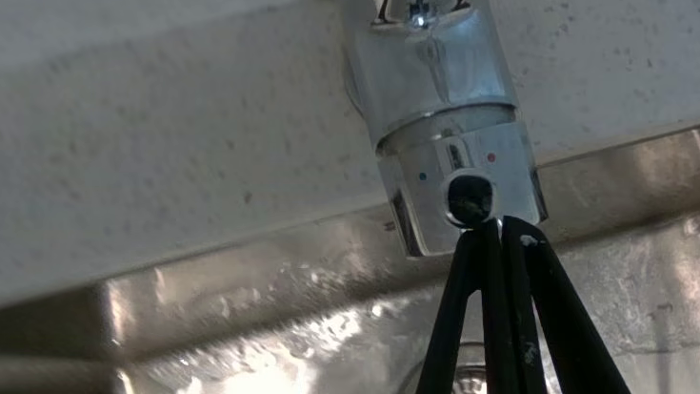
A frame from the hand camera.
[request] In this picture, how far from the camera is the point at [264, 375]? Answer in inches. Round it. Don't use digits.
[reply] sixteen inches
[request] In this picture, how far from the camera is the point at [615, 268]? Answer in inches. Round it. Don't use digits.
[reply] fifteen inches
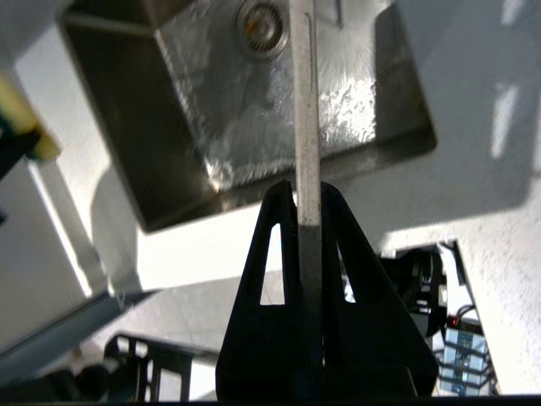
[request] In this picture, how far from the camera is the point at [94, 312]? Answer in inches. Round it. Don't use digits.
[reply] thirty inches
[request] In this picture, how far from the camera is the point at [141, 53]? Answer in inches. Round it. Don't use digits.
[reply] twenty-eight inches
